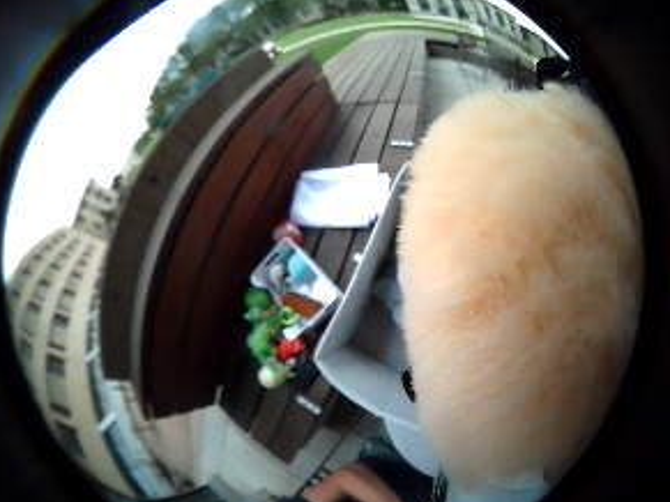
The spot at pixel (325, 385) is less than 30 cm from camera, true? no
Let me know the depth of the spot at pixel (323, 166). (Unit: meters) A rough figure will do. 0.99
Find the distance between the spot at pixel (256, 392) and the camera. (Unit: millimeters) 762
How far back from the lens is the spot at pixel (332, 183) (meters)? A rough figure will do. 0.91
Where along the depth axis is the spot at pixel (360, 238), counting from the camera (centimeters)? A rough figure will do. 82
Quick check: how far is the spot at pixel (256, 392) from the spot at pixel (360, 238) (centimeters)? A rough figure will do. 100
